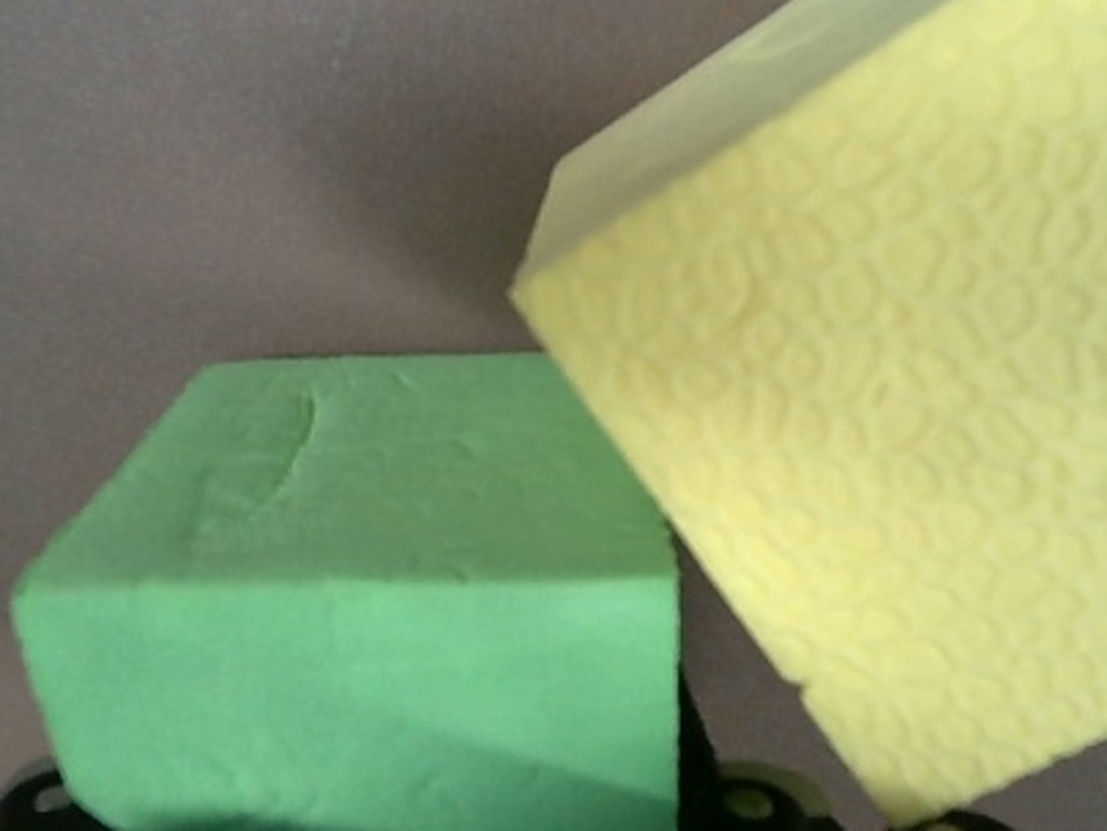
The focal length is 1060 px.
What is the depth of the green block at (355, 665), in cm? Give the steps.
True size ≈ 6.1 cm
Edge pixels: (28, 665), (679, 665)
Size in the image = 679 - 28 = 651 px
Depth = focal length * true size / size in the image = 1060 * 6.1 / 651 = 9.9 cm
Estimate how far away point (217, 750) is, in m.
0.101
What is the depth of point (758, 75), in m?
0.098
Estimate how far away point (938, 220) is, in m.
0.077
